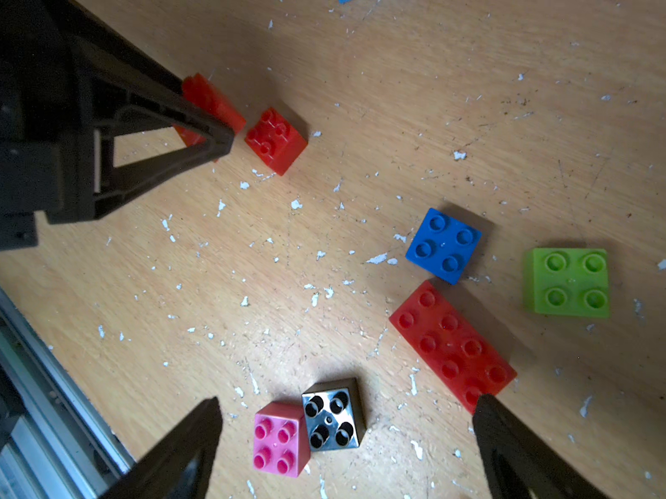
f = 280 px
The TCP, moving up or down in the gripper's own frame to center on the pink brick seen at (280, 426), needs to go 8.2 cm down.
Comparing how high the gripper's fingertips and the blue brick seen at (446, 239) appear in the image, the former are lower.
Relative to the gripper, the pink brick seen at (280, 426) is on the left.
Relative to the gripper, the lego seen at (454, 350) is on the right.
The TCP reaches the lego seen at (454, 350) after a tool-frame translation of 6.1 cm right, 2.5 cm down and 5.2 cm forward.
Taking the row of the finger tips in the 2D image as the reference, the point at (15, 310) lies above it.
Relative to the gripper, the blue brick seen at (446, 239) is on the right.
